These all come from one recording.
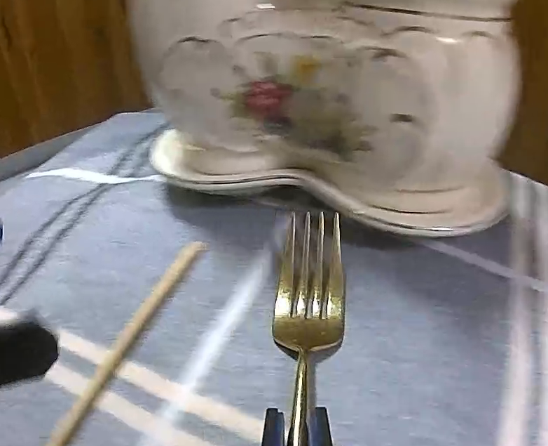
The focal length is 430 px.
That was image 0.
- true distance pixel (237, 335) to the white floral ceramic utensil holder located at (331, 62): 10.7cm.
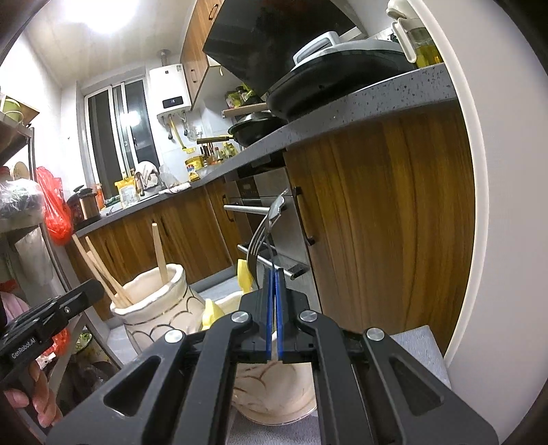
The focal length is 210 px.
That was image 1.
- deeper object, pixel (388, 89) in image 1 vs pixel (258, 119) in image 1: Pixel (258, 119) in image 1.
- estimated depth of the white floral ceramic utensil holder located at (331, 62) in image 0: 14.9cm.
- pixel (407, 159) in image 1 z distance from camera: 23.9cm.
